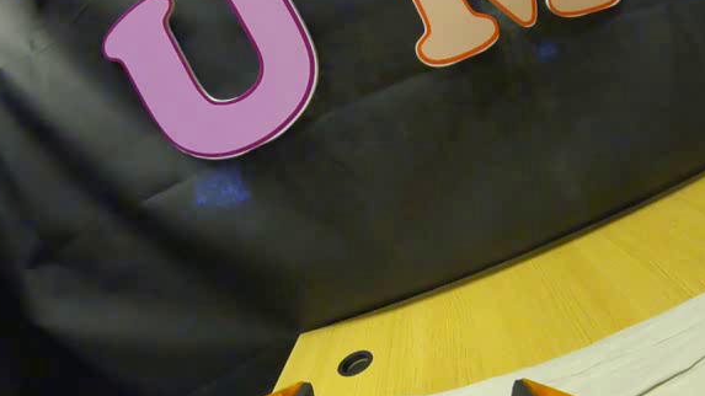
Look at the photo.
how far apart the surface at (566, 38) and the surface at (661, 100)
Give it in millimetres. 187
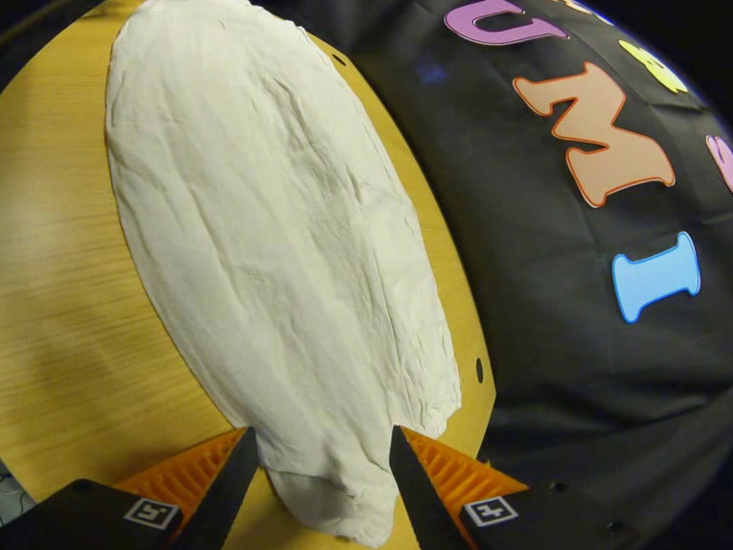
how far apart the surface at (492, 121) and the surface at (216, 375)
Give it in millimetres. 817
